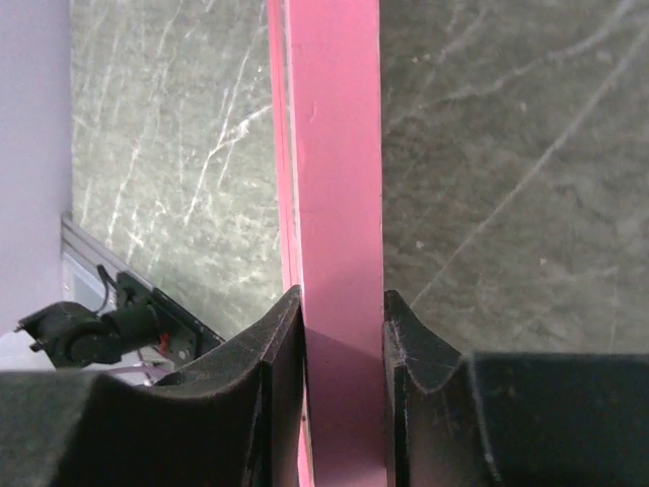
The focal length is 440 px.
Depth estimate for the spot at pixel (136, 77), please. approximately 22.9 inches
Depth estimate for the spot at pixel (467, 189), please. approximately 12.8 inches
Depth estimate for the spot at pixel (575, 281), please. approximately 11.3 inches
Depth estimate for the spot at pixel (168, 122), please. approximately 21.8 inches
Depth estimate for the spot at pixel (517, 59), please. approximately 11.2 inches
Depth estimate for the spot at pixel (11, 50), please. approximately 25.4 inches
